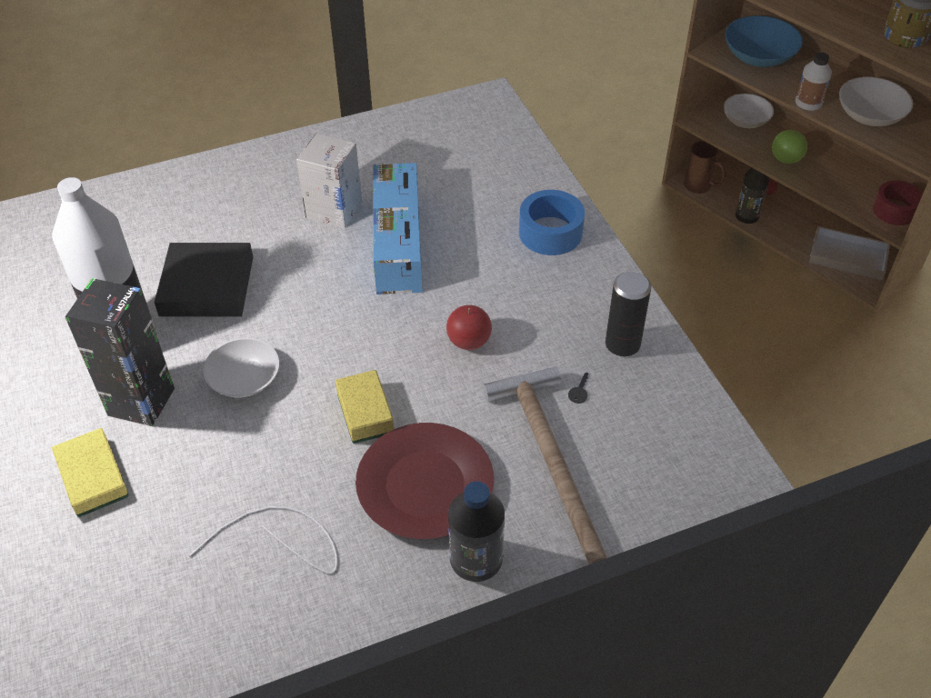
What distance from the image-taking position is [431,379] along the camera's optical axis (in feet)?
5.19

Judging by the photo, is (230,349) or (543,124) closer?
(230,349)

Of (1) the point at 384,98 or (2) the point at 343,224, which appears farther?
(1) the point at 384,98

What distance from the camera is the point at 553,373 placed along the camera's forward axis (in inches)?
61.19

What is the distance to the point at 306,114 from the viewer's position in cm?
301.9

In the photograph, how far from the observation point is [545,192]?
1771 millimetres

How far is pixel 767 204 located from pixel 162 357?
5.796ft

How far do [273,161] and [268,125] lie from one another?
1144 mm

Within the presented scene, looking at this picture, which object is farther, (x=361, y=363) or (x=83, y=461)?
(x=361, y=363)

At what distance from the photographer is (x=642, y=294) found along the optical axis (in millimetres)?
1507

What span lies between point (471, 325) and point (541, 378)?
128 mm

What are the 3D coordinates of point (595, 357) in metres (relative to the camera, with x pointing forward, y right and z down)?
(1.606, 0.192, 0.013)

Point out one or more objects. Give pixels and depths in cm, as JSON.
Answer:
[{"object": "sponge", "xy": [89, 472], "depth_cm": 144.4}, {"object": "hammer", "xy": [550, 450], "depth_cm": 146.9}]

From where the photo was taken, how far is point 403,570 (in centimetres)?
138.1

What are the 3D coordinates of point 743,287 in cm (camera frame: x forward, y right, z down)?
(258.3, 66.3, -14.7)

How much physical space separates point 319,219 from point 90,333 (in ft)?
1.67

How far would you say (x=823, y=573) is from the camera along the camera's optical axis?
1.19 metres

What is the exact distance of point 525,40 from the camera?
10.637ft
